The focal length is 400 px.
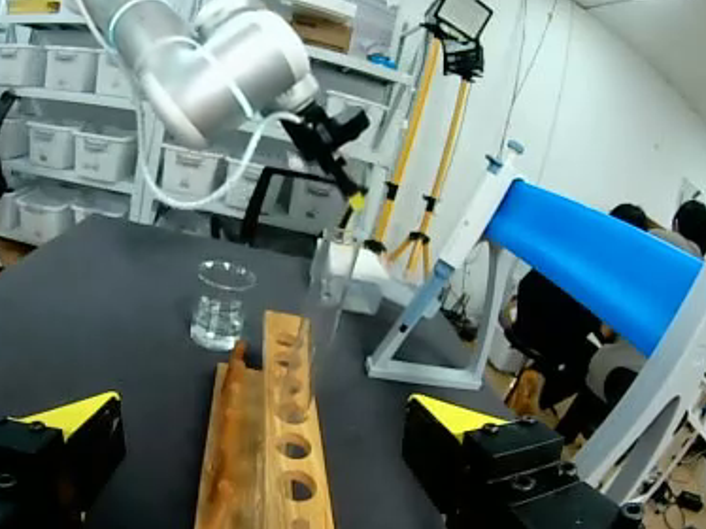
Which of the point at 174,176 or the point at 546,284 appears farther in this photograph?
the point at 174,176

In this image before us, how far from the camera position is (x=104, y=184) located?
1.64 metres

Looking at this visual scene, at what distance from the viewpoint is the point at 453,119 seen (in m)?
1.96

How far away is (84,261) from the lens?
48.5 centimetres

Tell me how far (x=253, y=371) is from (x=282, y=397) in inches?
5.09

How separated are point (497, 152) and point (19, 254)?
3.05m

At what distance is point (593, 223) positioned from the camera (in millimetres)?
269

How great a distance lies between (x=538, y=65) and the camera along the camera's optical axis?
234.7 centimetres

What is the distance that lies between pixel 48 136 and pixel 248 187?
1105mm

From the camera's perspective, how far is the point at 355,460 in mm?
327

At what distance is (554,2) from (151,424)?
3265 millimetres

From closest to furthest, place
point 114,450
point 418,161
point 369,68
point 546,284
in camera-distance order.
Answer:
point 114,450, point 546,284, point 369,68, point 418,161

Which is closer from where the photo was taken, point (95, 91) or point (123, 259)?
point (123, 259)

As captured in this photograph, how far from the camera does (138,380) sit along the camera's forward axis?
1.057 feet

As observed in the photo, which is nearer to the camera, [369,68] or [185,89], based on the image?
[185,89]

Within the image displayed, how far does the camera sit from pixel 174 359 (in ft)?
1.21

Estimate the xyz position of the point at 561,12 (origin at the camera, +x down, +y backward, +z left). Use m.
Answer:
(-1.802, -2.235, -1.678)

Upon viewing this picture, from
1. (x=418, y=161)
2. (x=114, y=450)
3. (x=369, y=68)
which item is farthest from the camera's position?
(x=418, y=161)

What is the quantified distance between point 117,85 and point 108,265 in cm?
154.7

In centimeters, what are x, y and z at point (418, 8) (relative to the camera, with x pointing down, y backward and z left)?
(-156.7, -210.5, -48.9)

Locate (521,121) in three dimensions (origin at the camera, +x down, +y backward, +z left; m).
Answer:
(-0.951, -2.463, -1.209)

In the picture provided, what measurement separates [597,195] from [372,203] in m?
2.01

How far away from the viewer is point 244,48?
38.8 centimetres
